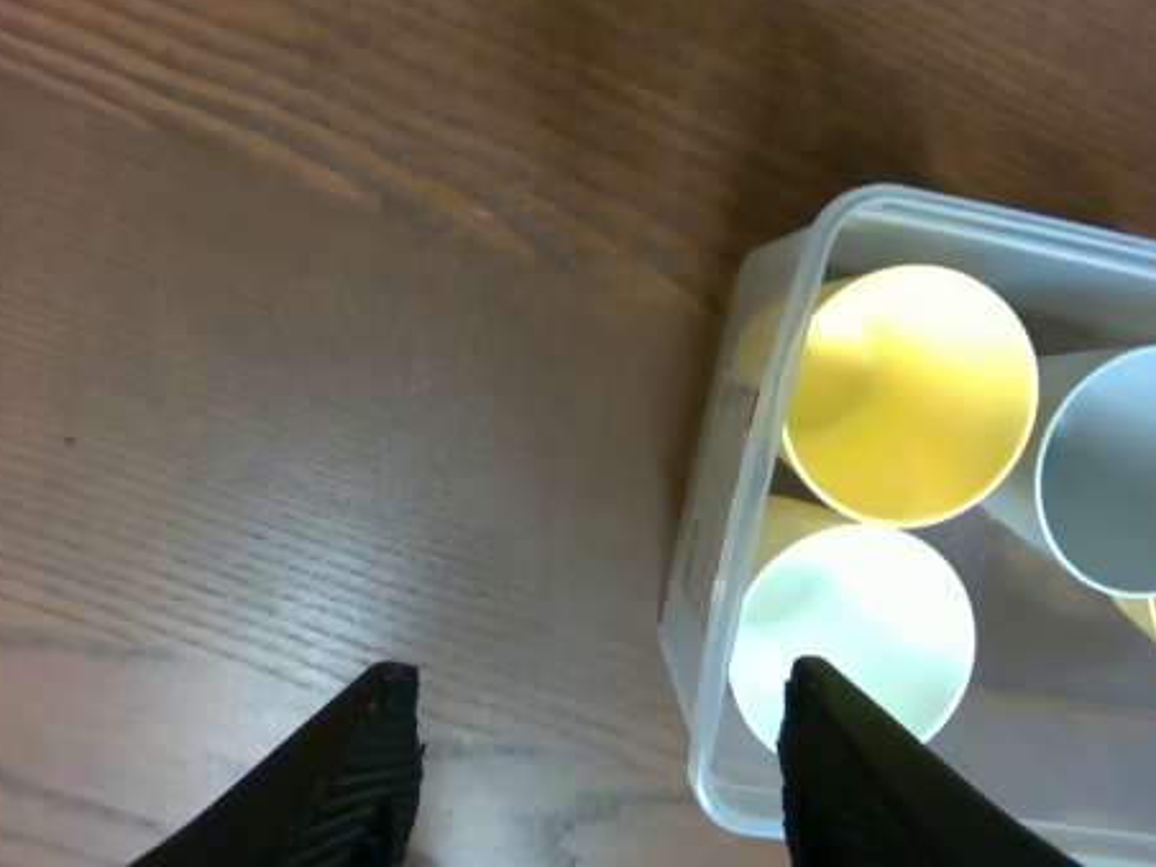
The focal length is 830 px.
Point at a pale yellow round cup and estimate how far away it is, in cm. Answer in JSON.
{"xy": [914, 405], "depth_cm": 28.5}
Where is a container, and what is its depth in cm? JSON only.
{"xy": [1152, 773], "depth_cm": 36.8}
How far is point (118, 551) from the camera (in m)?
0.299
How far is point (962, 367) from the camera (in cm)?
25.9
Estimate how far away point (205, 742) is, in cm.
31.2
